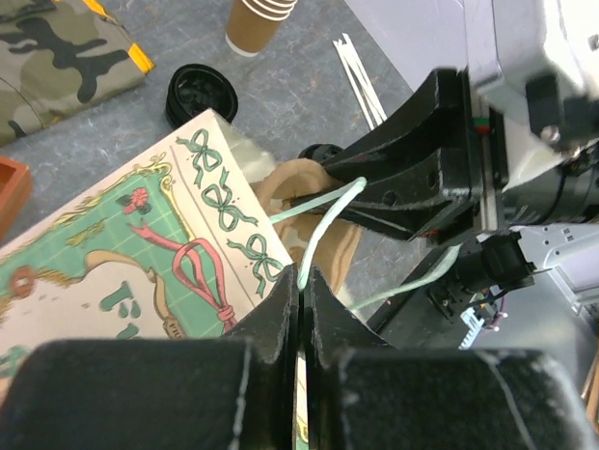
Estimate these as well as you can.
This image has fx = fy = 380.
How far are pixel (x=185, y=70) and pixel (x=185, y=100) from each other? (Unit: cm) 3.9 cm
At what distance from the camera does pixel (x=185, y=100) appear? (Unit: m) 0.486 m
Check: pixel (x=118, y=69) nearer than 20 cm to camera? no
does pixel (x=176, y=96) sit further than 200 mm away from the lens yes
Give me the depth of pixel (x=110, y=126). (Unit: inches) 18.4 in
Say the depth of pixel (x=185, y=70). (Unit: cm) 48.2 cm
